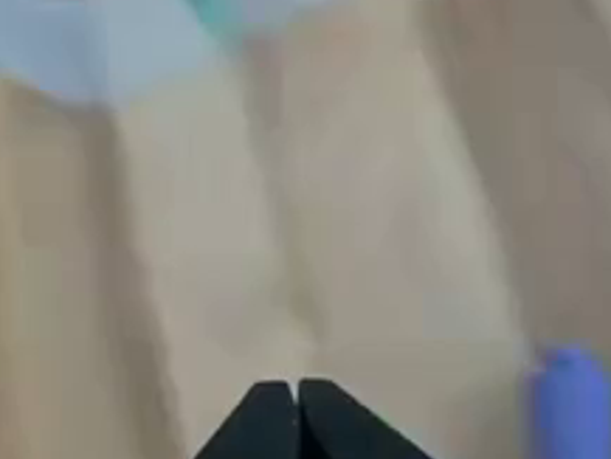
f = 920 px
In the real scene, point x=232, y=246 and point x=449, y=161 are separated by 6.0 centimeters, point to point.
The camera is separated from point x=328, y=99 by 24.5 centimeters.
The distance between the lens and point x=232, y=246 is 24.2 centimeters.
